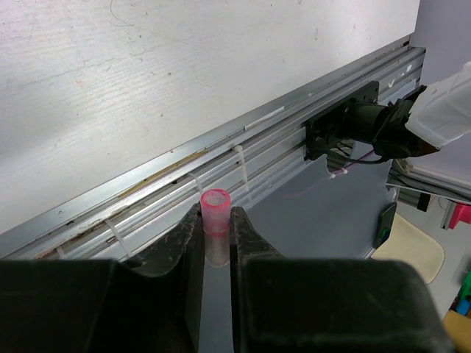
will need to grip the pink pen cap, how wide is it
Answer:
~12 mm
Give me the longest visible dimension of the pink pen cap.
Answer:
~20 mm
